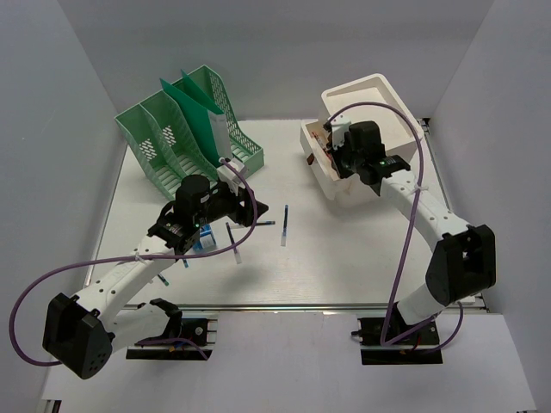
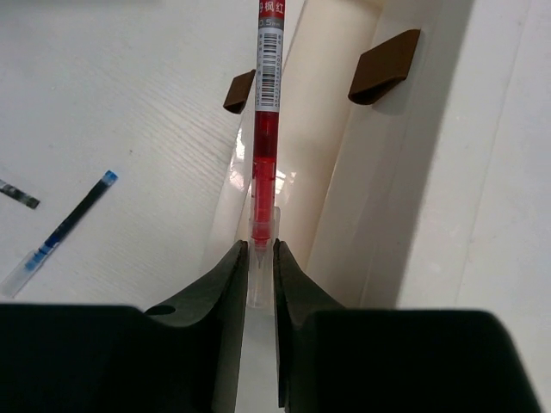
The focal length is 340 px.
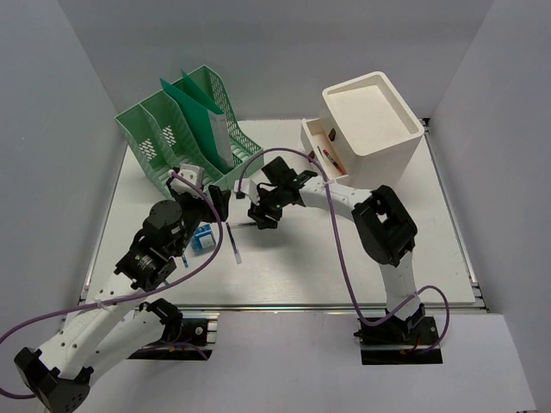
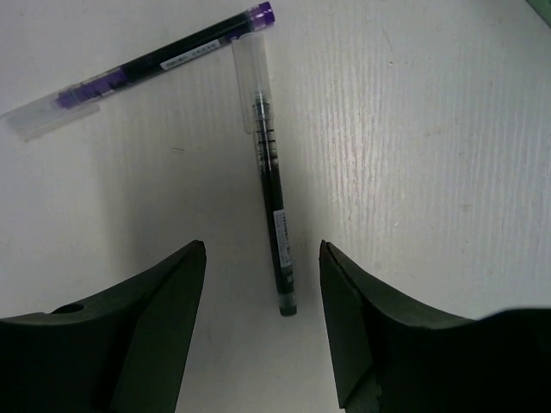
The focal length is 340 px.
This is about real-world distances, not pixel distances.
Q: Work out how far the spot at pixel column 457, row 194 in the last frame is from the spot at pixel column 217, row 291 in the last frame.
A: 13.7 cm
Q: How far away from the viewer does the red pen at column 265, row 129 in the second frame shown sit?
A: 13.8 cm
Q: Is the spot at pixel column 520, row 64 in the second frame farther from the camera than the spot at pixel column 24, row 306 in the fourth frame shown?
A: no
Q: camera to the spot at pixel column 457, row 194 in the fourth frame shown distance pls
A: 17.3 cm
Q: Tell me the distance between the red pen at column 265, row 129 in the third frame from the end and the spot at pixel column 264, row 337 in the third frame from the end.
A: 24.4 cm
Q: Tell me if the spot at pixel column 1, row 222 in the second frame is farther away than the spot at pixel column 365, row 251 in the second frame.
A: yes
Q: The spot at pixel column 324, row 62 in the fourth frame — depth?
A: 16.3 cm
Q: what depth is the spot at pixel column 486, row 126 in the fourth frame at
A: 16.7 cm
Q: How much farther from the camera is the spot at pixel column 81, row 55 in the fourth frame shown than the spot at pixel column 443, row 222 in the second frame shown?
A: 7.3 cm
